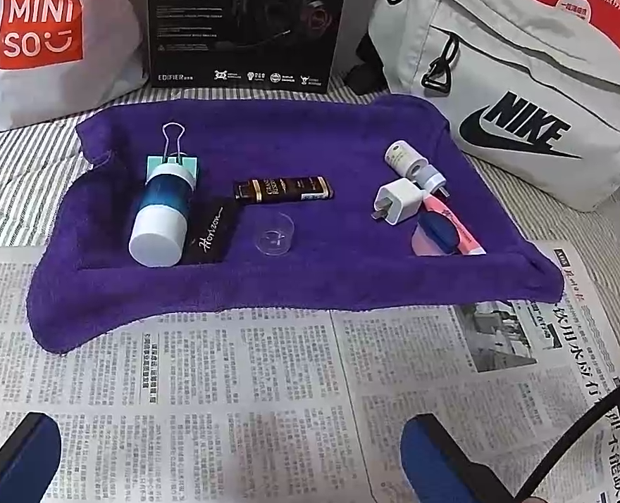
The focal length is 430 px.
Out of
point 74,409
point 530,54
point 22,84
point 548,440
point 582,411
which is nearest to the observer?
point 74,409

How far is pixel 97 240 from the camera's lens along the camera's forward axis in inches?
10.10

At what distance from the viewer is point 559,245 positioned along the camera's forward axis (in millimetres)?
382

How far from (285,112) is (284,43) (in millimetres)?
114

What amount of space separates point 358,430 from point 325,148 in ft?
0.89

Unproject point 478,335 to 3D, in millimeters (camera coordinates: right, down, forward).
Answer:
(128, 59, 302)

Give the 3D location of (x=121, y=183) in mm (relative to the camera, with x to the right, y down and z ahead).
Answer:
(-143, -55, 308)

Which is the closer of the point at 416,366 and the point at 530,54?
the point at 416,366

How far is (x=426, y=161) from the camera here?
390 mm

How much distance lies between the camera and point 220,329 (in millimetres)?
266

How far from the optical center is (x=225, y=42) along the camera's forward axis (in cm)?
43.7

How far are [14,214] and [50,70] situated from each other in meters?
0.15

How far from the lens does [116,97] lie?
1.415ft

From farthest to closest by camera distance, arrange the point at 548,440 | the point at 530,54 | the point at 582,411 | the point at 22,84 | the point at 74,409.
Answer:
the point at 530,54
the point at 22,84
the point at 582,411
the point at 548,440
the point at 74,409

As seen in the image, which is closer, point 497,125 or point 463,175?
point 463,175

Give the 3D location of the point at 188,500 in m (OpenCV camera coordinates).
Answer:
(-0.058, 0.125, 0.185)

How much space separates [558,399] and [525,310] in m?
0.08

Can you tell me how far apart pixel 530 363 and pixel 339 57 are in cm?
46.1

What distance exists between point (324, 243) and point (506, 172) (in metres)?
0.28

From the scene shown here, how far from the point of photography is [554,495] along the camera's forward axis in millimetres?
219

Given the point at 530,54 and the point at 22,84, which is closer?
the point at 22,84

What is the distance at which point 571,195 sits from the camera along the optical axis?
448 mm

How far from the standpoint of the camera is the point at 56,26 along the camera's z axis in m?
0.30
